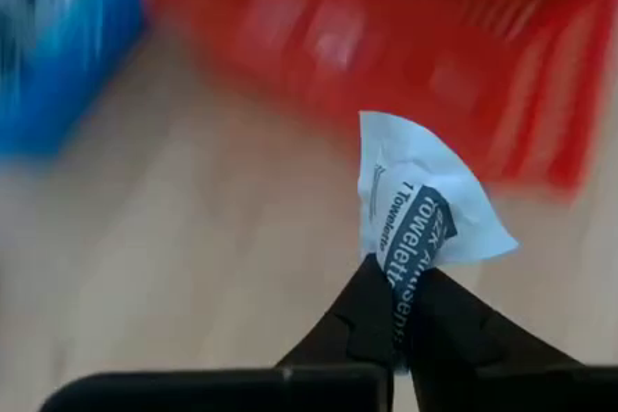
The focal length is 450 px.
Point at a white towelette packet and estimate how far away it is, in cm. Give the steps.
Location: (431, 222)
Edges: (362, 244), (473, 175)
Span in pixels = sqrt((473 - 362)^2 + (244 - 175)^2) = 131 px
Actual span: about 2.9 cm
Depth = focal length * actual span / span in pixels = 450 * 2.9 / 131 = 10.0 cm
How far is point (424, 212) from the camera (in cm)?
9.4
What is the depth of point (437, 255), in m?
0.095
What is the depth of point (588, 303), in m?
0.199
